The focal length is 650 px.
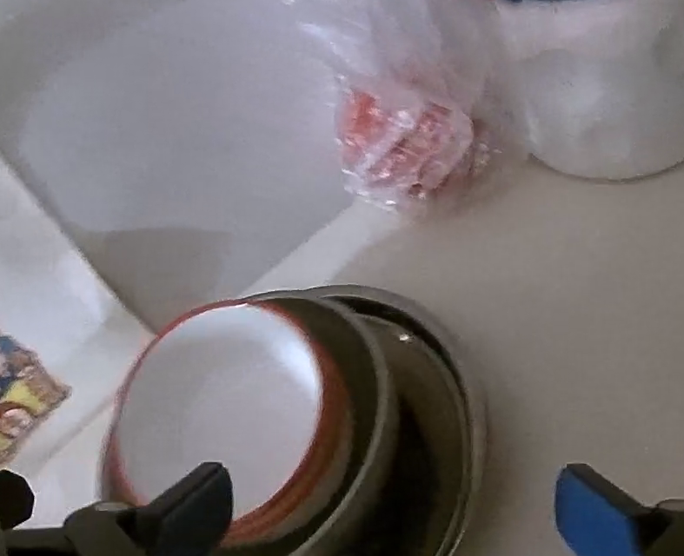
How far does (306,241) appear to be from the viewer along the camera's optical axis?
1.230ft

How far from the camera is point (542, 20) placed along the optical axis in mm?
238

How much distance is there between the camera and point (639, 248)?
10.34 inches

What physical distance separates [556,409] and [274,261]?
0.638ft

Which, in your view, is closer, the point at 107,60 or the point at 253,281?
the point at 107,60

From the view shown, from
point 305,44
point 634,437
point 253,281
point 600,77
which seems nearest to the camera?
point 634,437

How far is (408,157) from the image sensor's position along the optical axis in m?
0.303

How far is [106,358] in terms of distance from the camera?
34.7cm

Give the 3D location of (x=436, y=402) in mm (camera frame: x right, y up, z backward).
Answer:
(34, -45, -230)

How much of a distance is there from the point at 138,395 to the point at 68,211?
0.393ft

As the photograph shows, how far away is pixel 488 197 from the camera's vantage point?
0.323m

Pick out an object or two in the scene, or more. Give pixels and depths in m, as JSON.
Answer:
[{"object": "steel bowls", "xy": [429, 462], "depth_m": 0.215}]

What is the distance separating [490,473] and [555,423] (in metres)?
0.031

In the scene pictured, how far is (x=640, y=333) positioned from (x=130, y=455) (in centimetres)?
20.5

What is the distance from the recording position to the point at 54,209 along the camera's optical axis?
0.304 metres

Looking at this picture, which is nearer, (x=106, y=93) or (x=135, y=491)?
(x=135, y=491)

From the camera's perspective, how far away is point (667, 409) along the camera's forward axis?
0.697ft

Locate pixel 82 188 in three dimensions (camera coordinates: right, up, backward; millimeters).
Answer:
(-131, 46, -306)
